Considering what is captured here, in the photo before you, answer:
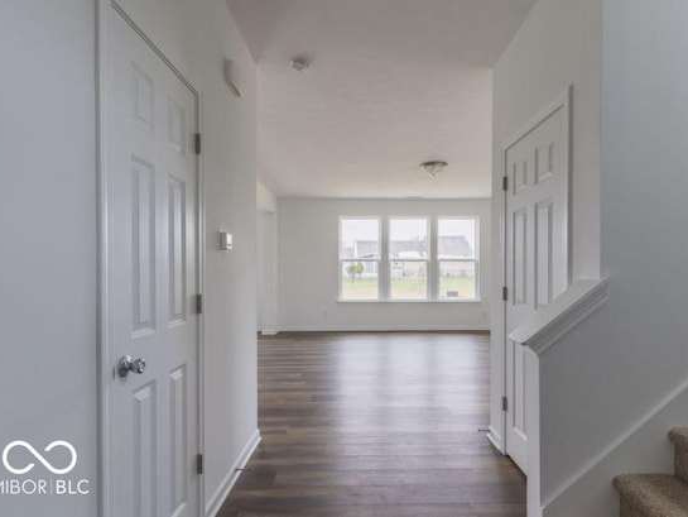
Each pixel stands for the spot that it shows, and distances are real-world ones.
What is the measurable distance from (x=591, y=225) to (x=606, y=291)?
28 centimetres

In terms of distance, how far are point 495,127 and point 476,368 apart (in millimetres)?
3115

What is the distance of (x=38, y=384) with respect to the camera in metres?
0.93

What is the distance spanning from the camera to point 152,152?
56.9 inches

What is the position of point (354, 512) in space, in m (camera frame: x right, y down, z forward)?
(0.06, 1.30, 1.97)

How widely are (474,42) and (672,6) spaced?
3.53 ft

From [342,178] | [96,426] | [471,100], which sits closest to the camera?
[96,426]

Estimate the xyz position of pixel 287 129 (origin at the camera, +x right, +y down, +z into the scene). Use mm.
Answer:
(-550, -1270, 3847)

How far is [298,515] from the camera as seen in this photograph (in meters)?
1.97

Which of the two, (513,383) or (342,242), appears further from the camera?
(342,242)

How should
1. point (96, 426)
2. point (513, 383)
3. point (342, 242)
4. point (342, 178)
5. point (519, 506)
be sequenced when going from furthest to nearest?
point (342, 242) > point (342, 178) > point (513, 383) > point (519, 506) > point (96, 426)

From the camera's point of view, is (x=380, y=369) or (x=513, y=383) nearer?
(x=513, y=383)

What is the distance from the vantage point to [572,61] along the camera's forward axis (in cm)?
171

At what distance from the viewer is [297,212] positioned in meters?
7.54

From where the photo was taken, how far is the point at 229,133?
2.25 meters

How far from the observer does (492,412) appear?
273 cm

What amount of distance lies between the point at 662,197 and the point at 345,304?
6.30 metres

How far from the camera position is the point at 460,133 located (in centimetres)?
384

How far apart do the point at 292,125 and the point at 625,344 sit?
3216 mm

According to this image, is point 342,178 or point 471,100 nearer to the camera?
point 471,100

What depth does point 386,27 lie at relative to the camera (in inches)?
87.7

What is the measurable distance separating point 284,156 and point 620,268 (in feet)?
12.9

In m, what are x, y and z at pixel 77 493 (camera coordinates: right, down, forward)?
(-0.70, 0.62, 1.07)
